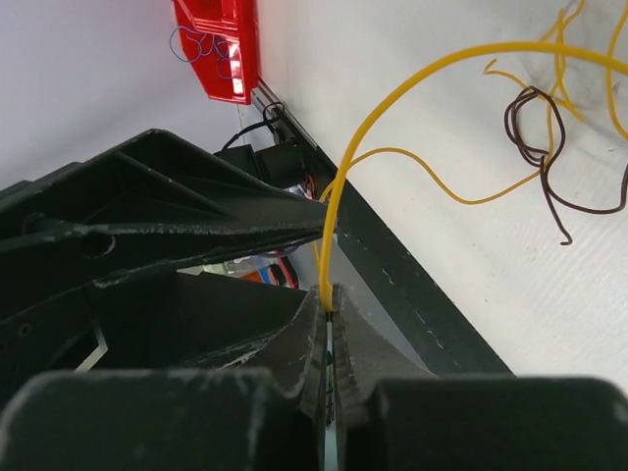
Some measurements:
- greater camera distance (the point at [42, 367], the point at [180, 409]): The point at [42, 367]
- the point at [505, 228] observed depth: 29 cm
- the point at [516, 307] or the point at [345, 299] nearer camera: The point at [345, 299]
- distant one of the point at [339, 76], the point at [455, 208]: The point at [339, 76]
